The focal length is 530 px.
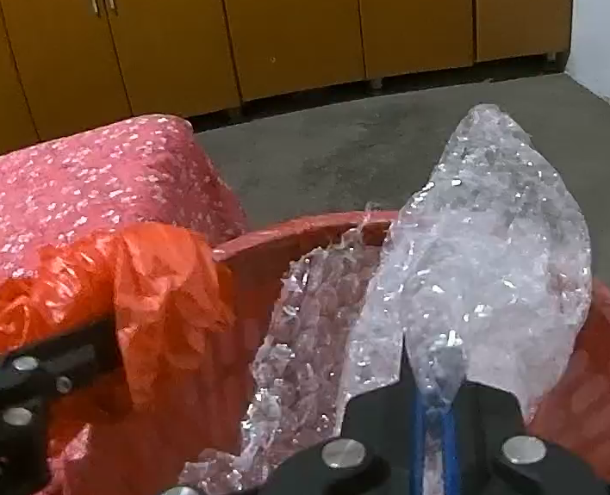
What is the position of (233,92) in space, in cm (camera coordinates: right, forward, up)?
(-24.7, 166.2, 49.3)

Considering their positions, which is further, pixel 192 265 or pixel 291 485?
pixel 192 265

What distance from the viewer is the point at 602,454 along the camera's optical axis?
215 millimetres

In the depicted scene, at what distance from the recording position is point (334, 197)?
127.8 centimetres

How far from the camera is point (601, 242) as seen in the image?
3.176ft

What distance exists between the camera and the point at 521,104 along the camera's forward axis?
59.87 inches

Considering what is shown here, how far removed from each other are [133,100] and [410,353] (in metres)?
1.722

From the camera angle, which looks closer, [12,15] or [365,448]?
[365,448]

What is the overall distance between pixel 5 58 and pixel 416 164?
1395 millimetres

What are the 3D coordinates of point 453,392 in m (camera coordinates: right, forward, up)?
(0.028, 0.096, -0.028)

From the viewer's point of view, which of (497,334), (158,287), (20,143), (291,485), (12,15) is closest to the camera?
(291,485)

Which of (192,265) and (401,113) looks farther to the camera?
(401,113)

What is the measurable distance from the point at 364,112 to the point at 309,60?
24.5cm

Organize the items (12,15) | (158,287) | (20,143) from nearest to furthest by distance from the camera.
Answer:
1. (158,287)
2. (12,15)
3. (20,143)

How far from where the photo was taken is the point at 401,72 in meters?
1.657

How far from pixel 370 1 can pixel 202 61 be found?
1.825 feet

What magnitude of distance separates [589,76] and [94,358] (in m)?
1.808

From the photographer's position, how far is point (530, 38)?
1.593 m

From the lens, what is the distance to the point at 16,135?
1.660 m

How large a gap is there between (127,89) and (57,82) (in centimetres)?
25.6

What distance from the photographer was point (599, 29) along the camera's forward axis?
1.394 m

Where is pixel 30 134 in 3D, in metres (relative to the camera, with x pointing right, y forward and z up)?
(-0.992, 1.664, 0.369)

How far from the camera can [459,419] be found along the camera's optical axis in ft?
0.289
